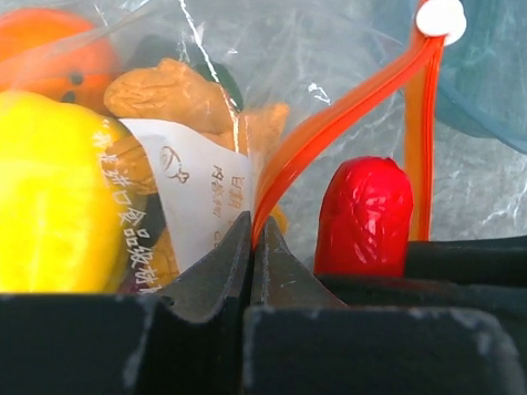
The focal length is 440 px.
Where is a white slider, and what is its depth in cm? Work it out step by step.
Position in the image: (441, 19)
Endpoints: (420, 6), (464, 29)
Span in pixels = √((464 - 420)² + (29 - 6)²) = 50 px
Real span ≈ 1.7 cm
Distance = focal length · real span / span in pixels = 440 · 1.7 / 50 = 15.0 cm
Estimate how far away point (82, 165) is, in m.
0.166
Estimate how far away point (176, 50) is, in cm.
30.5
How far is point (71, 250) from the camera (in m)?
0.163
